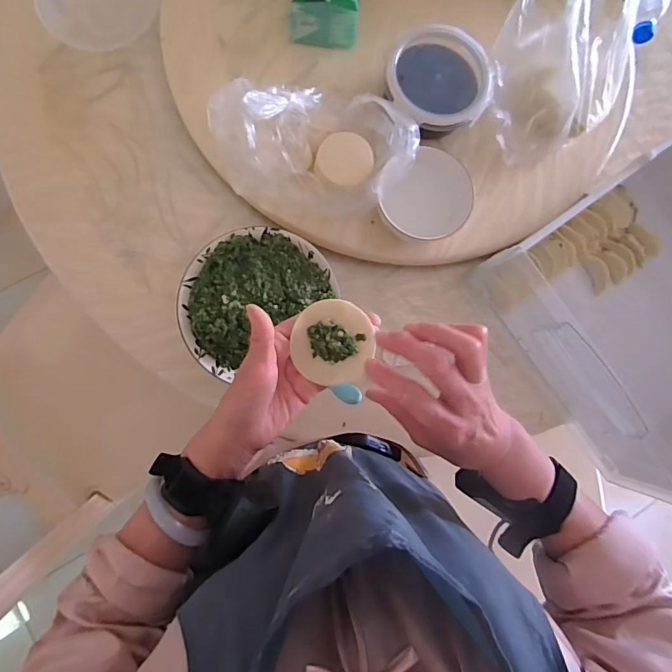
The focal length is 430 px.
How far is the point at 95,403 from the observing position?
0.90 metres

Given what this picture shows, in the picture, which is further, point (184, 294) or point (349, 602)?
point (184, 294)

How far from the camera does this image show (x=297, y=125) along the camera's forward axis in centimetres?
54.1

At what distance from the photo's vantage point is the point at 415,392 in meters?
0.31

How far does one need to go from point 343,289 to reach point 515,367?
0.28 m

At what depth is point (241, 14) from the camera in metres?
0.62

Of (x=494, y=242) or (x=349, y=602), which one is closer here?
(x=349, y=602)

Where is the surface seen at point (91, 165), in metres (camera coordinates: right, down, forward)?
(-0.363, -0.253, 0.612)

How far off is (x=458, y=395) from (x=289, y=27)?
593 millimetres

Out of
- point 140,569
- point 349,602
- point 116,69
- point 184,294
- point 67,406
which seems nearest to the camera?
point 349,602

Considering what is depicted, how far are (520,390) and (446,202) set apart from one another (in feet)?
0.99

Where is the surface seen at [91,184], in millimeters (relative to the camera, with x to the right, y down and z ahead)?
(-357, -221, 605)

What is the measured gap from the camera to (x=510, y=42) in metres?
0.53

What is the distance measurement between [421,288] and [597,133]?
0.37 meters

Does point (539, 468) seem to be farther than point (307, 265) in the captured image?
No

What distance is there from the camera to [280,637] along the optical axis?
0.817 ft

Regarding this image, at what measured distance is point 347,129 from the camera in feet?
1.89

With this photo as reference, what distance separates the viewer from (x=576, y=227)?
2.200 ft

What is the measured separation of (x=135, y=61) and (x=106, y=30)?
2.69 inches

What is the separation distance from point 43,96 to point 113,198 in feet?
0.62

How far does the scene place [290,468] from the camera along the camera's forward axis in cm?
44.8

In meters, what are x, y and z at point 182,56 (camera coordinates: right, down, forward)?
(-0.224, -0.408, 0.600)

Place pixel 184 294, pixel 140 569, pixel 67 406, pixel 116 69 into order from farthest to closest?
pixel 67 406
pixel 116 69
pixel 184 294
pixel 140 569
